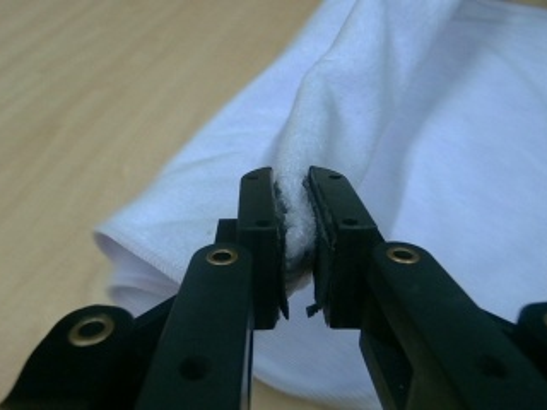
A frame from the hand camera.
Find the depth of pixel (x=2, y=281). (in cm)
The camera is 19.2 centimeters from pixel (x=2, y=281).
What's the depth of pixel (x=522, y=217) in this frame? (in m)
0.211 meters from the camera.
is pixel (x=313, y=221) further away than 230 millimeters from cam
No
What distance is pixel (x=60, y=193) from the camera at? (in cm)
Estimated at 22.4 centimeters.
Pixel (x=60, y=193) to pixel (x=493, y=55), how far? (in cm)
Just about 33.6 centimeters.
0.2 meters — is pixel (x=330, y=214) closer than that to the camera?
Yes
